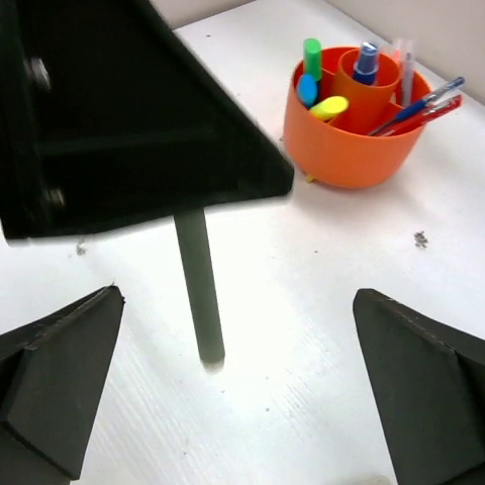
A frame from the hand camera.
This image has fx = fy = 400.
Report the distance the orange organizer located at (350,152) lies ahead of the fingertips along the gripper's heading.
About 0.240 m.
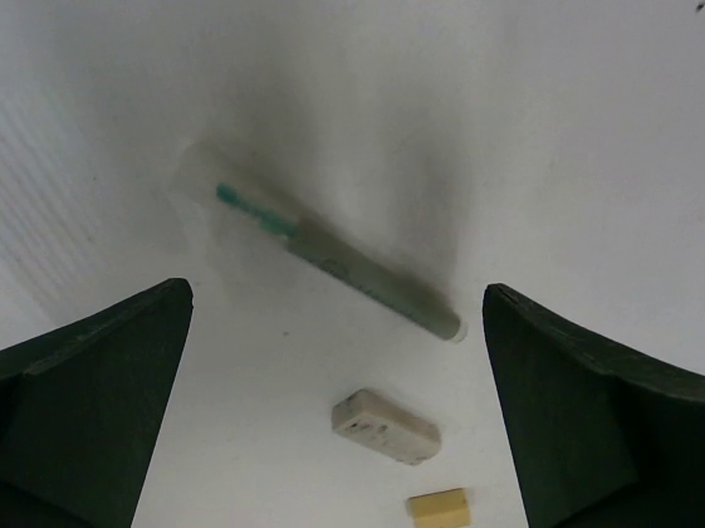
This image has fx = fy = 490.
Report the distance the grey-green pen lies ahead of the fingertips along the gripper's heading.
About 0.014 m.
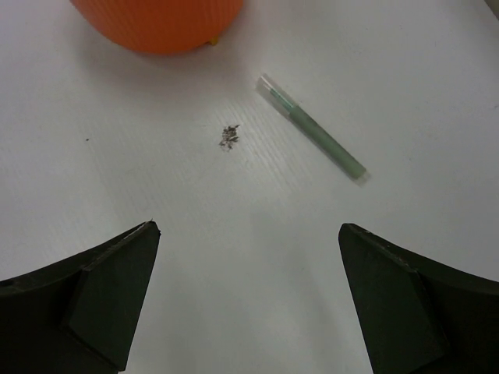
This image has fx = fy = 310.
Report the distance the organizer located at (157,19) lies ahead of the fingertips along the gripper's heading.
About 0.129 m.
